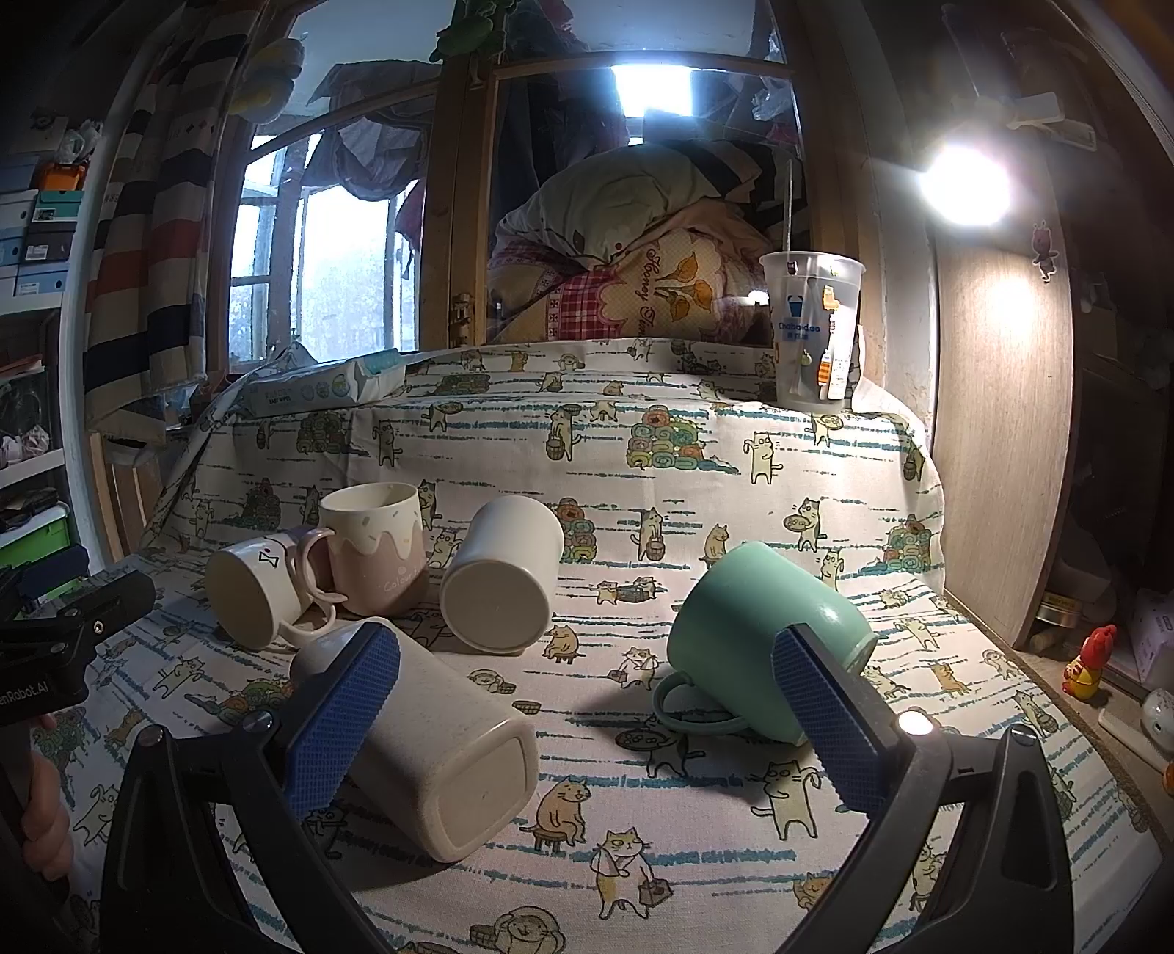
- If the camera panned right, would the white mug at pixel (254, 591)'s distance from the centre of the view grow?
- yes
- In a pixel editor, which arrow, left or right, would you hold to drag a marker placed on the white mug over to the white cup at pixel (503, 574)?
- right
